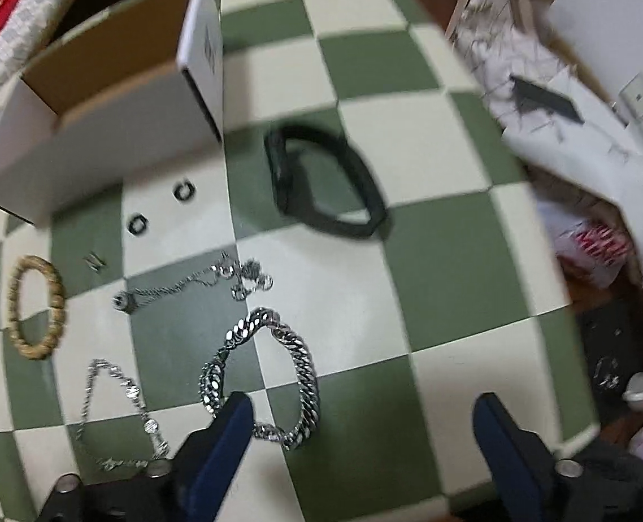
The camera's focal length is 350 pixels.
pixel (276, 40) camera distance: 23.8 cm
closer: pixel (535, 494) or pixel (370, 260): pixel (535, 494)
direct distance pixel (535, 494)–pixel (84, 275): 25.5 cm
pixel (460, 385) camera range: 16.1 cm
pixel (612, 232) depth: 41.6 cm
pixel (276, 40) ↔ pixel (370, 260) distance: 19.7 cm
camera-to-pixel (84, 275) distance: 19.4 cm
